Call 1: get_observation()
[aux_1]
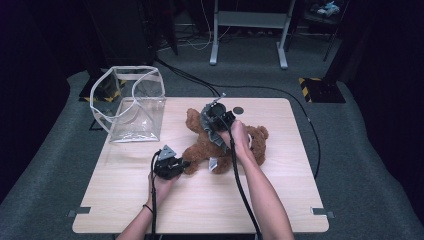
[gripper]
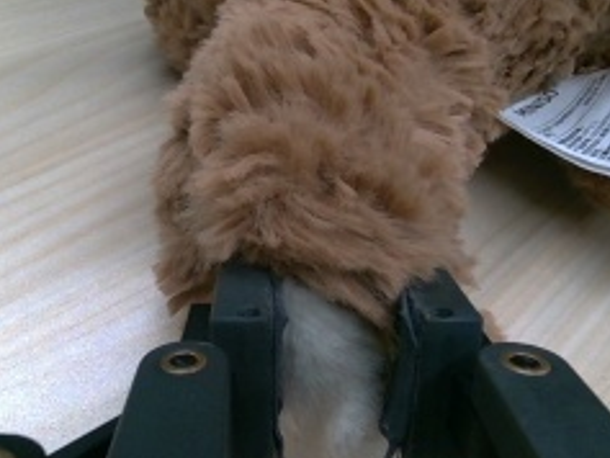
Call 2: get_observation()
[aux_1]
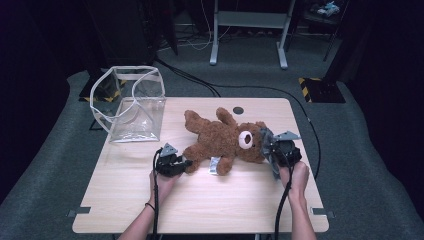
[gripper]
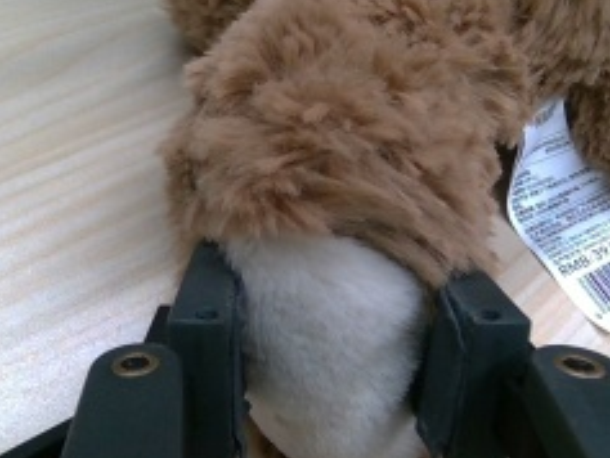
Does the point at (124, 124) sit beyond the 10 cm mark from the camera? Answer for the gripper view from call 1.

yep

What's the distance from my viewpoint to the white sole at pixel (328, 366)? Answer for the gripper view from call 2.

7.9 cm

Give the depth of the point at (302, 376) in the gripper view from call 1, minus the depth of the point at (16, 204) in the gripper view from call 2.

-5.1 cm

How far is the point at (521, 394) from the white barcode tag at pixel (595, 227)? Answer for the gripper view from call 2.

11.4 cm

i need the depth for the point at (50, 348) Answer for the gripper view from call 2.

11.2 cm

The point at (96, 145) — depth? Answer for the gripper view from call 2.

15.1 cm

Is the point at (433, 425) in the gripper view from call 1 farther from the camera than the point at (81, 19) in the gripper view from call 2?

nope

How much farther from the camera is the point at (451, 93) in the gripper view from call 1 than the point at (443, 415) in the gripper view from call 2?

2.3 cm

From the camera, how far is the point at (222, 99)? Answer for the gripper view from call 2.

9.0 cm

